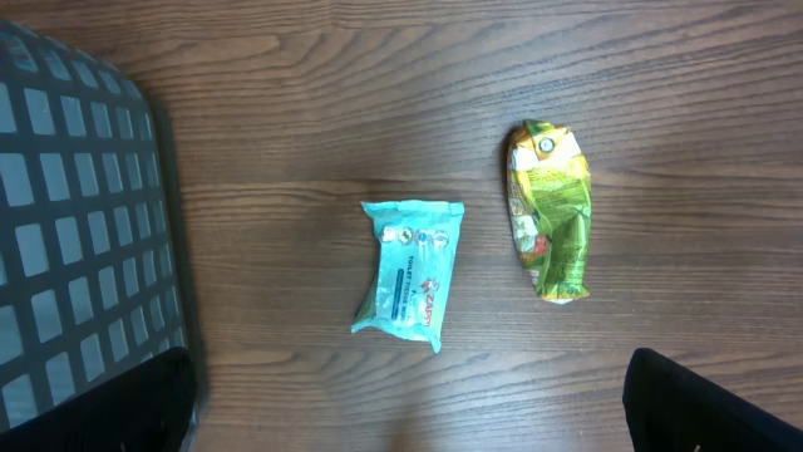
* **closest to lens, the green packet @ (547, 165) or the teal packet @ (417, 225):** The green packet.
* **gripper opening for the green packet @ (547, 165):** 6 cm.
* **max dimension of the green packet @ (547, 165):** 13 cm.
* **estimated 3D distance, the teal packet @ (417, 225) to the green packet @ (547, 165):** 11 cm.
